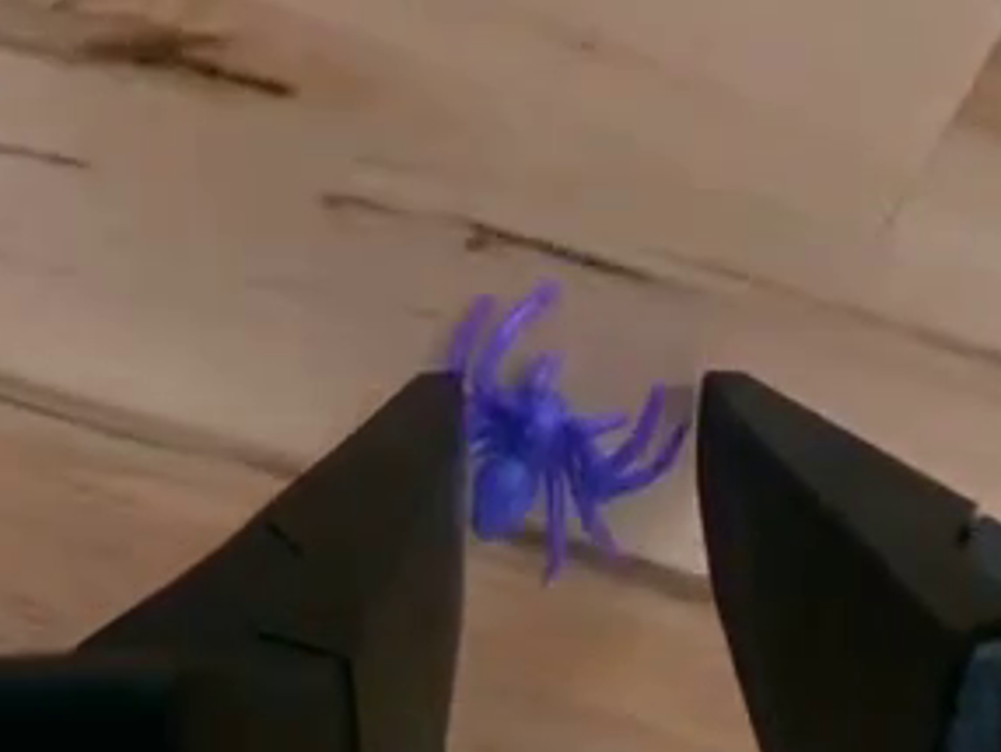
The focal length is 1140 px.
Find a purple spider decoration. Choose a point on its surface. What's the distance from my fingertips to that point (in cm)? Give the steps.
Where the fingertips would meet: at (601, 416), depth ≈ 10.9 cm
Purple spider decoration: at (533, 445), depth ≈ 11.7 cm
Forward = object depth − fingertip depth = 11.7 − 10.9 = 0.8 cm
Right of the fingertips ≈ -0.6 cm
Down from the fingertips ≈ 0.4 cm
Straight-line distance = √(forward² + right² + down²) = √(0.8² + (-0.6)² + 0.4²) = 1.1 cm
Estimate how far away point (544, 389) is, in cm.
11.4
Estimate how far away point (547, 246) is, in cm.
10.8
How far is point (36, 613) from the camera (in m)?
0.134
